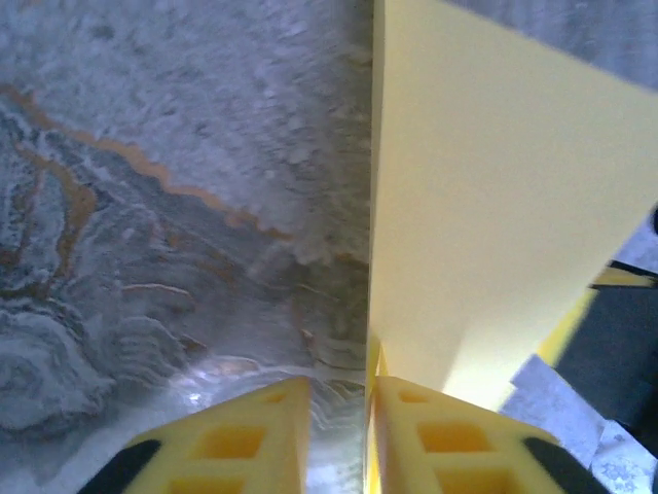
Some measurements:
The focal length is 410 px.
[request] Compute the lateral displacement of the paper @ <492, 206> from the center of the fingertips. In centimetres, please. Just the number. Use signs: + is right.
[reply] 5.6
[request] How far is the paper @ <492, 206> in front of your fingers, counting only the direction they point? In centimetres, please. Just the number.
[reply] 7.1
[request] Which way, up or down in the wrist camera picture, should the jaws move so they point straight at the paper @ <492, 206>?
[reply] up
